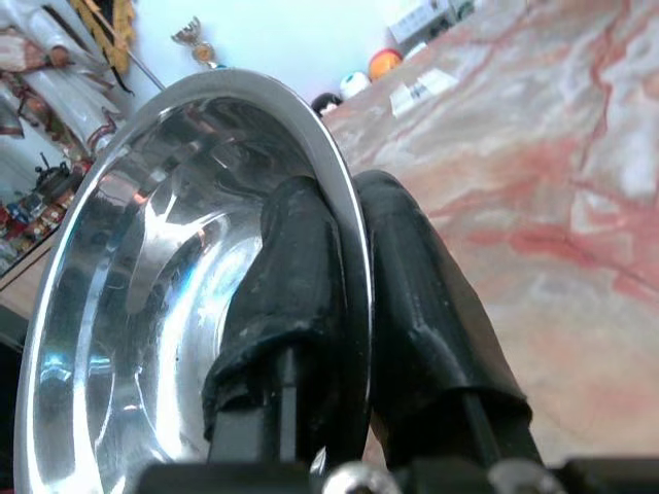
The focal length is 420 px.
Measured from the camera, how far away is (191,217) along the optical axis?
16.3 cm

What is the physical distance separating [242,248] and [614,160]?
0.25 m

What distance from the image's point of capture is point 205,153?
147 millimetres

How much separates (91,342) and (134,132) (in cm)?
8.9

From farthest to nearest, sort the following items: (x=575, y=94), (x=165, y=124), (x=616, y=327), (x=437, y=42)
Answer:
(x=437, y=42) → (x=575, y=94) → (x=616, y=327) → (x=165, y=124)

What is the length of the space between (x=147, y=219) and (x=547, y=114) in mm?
329

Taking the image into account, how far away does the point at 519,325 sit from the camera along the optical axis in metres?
0.22

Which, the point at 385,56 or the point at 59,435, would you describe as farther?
the point at 385,56

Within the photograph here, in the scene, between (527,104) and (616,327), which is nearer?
(616,327)

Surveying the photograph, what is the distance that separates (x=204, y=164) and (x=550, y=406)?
183 mm

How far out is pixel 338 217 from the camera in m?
0.07

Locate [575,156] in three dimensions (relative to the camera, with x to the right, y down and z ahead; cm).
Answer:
(17.8, -5.8, 28.8)

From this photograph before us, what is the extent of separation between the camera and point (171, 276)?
17.0cm

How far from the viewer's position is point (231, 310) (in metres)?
0.07

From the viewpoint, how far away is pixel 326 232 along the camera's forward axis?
0.218 feet

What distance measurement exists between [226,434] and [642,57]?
406mm

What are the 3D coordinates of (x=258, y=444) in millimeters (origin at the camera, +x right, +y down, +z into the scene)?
(-10, 32, 65)

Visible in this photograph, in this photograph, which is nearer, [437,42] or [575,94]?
[575,94]

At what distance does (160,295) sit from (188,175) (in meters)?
0.05

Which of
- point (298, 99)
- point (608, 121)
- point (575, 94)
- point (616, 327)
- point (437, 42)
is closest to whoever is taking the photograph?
point (298, 99)

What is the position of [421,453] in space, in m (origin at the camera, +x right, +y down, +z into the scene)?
(0.017, 0.036, 0.069)

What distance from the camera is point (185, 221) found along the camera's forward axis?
16.5cm

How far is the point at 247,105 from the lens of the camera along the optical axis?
109 millimetres
